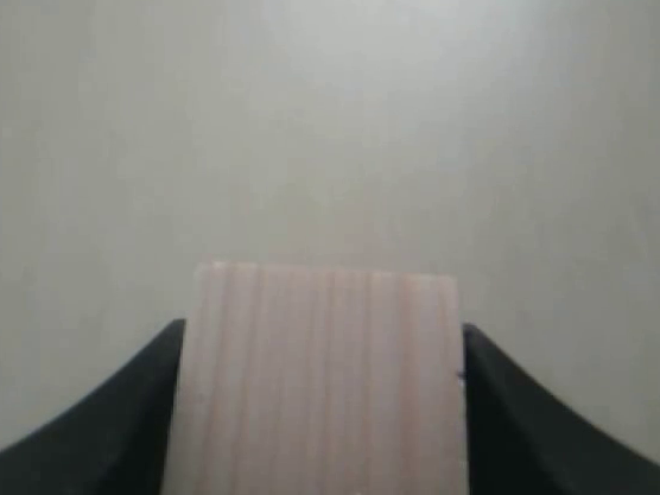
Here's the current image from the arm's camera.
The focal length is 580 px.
* **dist the surface at (27,95) to the surface at (186,150):** 119 mm.
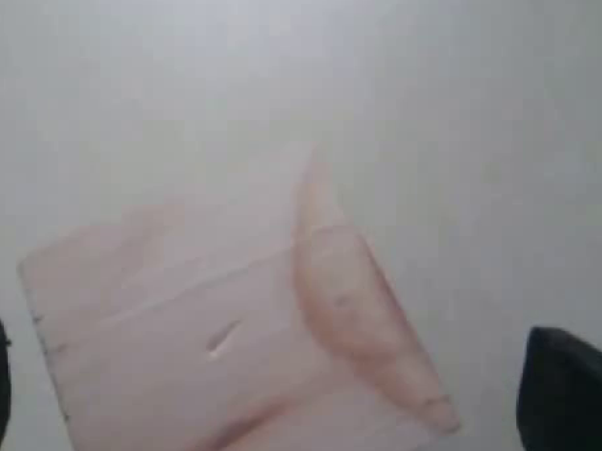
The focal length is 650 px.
* **dist the surface at (139,4) to the surface at (427,347):** 205 mm.
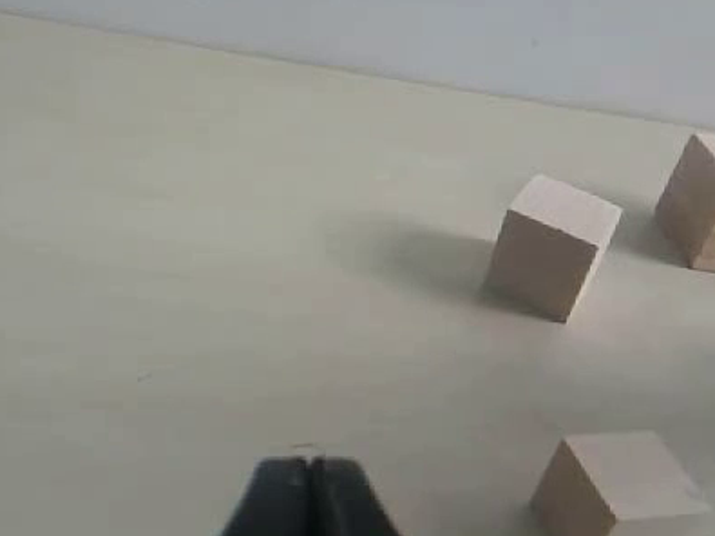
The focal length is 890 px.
* **dist the surface at (8,332) to the surface at (652,80):** 519 mm.
